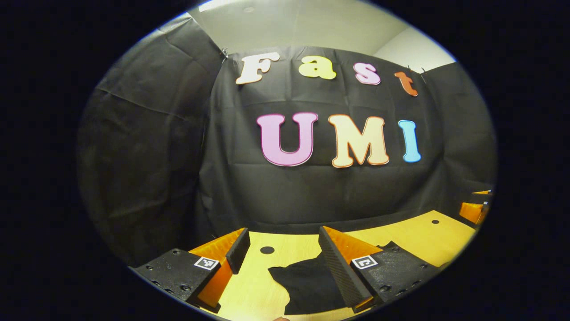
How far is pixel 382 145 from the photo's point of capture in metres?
0.628

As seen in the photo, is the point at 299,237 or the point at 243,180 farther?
the point at 243,180

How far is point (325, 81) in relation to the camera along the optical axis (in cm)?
66.6

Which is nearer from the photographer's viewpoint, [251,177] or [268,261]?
[268,261]

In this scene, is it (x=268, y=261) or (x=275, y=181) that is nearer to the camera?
(x=268, y=261)

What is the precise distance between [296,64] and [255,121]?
0.513m

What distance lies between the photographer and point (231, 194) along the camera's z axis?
731 millimetres

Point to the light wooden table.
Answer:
[254,285]

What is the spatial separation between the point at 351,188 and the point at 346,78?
723 millimetres

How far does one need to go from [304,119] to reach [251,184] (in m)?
0.463

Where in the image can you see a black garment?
(307,281)

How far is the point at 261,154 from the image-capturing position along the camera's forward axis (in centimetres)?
70.3

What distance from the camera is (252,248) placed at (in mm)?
416

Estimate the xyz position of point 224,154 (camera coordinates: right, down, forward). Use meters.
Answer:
(-0.333, -0.049, 0.734)

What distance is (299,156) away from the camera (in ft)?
2.216

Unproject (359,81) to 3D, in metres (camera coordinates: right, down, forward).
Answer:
(0.456, -0.562, 0.642)

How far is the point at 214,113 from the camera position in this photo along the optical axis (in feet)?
2.455

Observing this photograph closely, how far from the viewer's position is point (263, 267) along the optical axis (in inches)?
12.29

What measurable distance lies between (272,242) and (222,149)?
59.5cm
